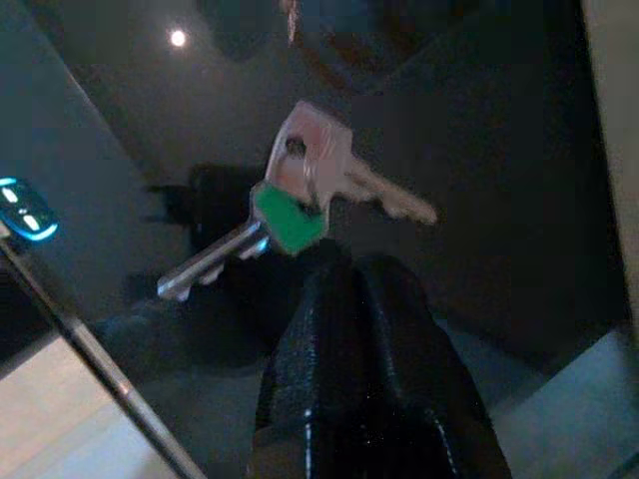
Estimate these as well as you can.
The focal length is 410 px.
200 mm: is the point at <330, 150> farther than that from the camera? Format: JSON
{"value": false}
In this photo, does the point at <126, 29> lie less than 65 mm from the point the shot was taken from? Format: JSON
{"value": false}
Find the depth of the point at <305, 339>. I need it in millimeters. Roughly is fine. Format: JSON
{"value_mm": 66}
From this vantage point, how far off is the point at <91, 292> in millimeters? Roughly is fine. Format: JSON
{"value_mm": 103}
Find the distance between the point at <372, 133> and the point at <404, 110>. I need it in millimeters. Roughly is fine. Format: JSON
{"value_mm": 12}
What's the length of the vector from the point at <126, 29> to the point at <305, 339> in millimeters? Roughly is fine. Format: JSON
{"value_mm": 84}
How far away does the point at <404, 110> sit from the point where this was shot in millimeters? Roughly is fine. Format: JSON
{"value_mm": 113}
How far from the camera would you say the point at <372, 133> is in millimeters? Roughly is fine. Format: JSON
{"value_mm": 111}
